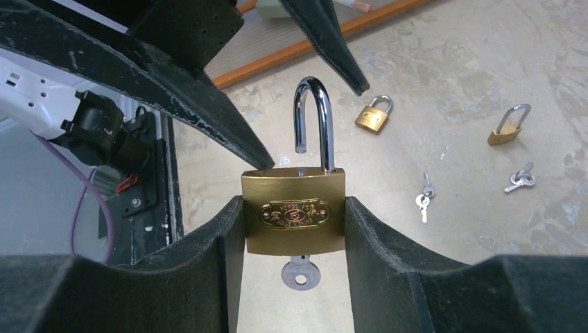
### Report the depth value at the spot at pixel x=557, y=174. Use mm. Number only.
335

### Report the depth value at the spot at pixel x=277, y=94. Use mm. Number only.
506

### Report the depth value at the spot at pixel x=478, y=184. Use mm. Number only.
355

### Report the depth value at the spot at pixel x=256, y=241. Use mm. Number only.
142

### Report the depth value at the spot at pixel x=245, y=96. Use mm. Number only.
525

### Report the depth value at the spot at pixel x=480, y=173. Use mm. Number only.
360

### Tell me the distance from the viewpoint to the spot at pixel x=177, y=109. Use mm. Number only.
133

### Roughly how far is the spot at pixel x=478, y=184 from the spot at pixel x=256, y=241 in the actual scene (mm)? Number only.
317

